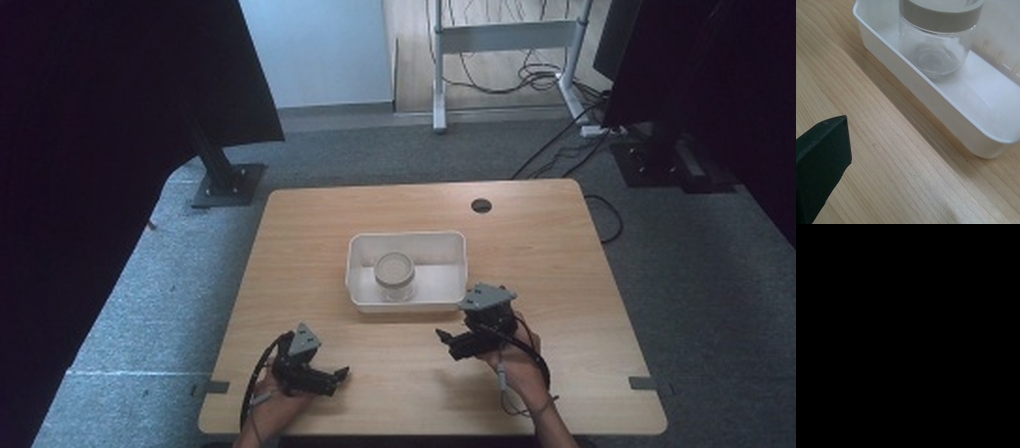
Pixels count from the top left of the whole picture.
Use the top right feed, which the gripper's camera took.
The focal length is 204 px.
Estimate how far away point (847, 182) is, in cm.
16.7
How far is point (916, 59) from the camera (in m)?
0.216
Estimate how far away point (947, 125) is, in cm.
19.5
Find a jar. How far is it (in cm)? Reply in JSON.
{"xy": [939, 38], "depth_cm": 18.4}
